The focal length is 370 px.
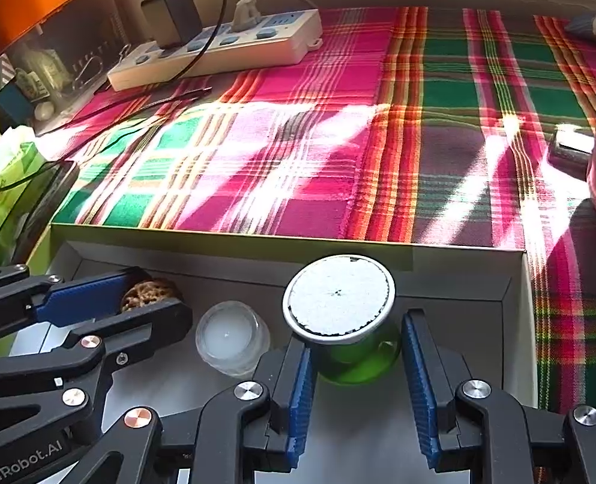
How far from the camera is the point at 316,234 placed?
17.2 centimetres

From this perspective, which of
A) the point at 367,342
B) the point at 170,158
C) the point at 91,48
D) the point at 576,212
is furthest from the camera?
the point at 91,48

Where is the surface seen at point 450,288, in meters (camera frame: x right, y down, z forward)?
(0.054, 0.017, 0.125)

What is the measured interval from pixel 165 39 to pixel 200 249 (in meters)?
0.299

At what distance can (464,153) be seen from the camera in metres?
0.176

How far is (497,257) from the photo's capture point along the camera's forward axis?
104 mm

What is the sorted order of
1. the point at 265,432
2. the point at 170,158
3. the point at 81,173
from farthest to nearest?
the point at 81,173, the point at 170,158, the point at 265,432

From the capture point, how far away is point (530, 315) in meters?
0.086

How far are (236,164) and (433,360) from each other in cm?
17.0

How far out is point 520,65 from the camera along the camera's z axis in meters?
0.219

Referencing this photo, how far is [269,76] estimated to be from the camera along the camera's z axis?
281 mm

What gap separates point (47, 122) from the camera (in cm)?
42.1

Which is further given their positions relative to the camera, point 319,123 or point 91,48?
point 91,48

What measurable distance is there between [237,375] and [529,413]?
101mm

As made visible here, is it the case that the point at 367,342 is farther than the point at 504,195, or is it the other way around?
the point at 504,195

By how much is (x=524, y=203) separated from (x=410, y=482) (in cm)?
13.2

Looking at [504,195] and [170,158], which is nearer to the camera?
[504,195]

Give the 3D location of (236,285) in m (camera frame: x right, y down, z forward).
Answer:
(-0.027, 0.019, 0.163)

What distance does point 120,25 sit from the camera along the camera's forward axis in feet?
1.519

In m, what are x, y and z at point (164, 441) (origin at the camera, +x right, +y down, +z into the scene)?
(-0.031, 0.044, 0.070)

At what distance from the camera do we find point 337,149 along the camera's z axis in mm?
202

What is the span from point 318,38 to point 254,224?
21.7cm

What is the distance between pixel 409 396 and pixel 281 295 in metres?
0.066
